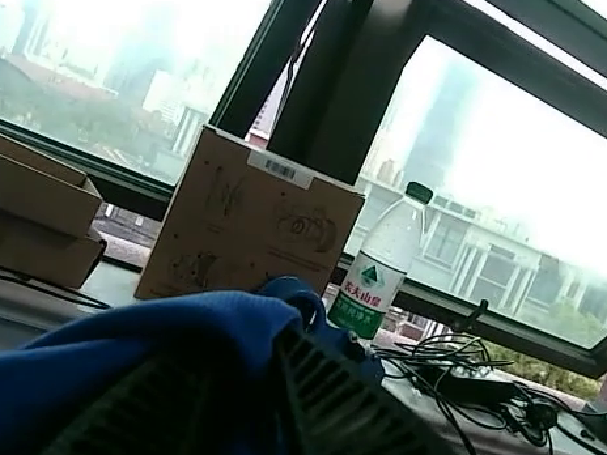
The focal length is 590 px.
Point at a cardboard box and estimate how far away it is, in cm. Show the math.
Position in the image: (249, 228)
Opposite edges: (168, 209), (329, 278)
Span in the image = √((329 - 168)² + (278 - 209)²) = 175 px
Real span ≈ 18.2 cm
Distance from the camera = focal length · real span / span in the image = 590 · 18.2 / 175 = 61.4 cm
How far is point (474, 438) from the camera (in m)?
0.628
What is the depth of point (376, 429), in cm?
9.3
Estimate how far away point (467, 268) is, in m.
0.965
